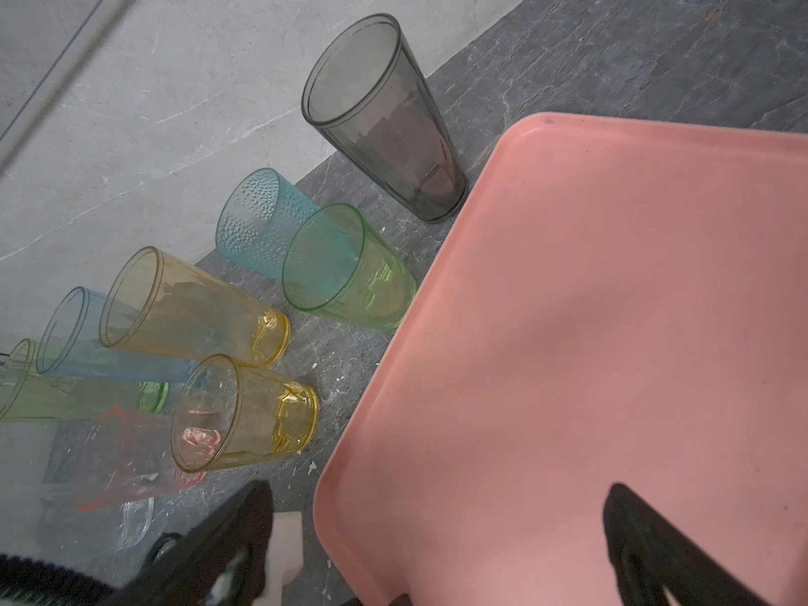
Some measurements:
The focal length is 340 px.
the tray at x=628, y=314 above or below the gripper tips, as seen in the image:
Above
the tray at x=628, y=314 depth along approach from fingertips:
0.136 metres
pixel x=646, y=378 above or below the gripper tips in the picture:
Above
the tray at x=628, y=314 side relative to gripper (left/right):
Right
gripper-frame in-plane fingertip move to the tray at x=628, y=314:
Right 0.130 metres, then down 0.020 metres
